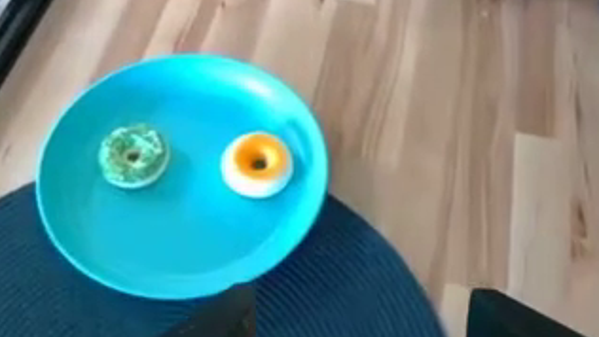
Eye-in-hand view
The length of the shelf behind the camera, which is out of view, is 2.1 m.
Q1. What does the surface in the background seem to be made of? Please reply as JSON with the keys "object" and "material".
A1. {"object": "background surface", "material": "wood or wood-look material"}

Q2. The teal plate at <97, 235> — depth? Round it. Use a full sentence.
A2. Measured from the camera, the teal plate at <97, 235> is 43 centimetres away.

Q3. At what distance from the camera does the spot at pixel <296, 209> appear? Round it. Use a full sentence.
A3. Looking through the camera, the spot at pixel <296, 209> is about 44 centimetres away.

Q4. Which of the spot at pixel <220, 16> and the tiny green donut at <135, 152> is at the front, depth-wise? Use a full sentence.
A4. Comparing how far the spot at pixel <220, 16> and the tiny green donut at <135, 152> are from the camera, the nearer is the tiny green donut at <135, 152>.

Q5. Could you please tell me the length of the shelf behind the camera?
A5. The shelf behind the camera is 2.1 m long.

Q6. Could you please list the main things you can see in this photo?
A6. The photo shows a plate with two small donuts, a dark blue mat, a wooden surface and dark gripper fingers at the edge.

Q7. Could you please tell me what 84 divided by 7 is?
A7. It is 12.

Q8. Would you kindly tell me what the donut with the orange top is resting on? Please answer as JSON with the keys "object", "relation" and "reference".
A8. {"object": "donut with the orange top", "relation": "on", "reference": "blue plate"}

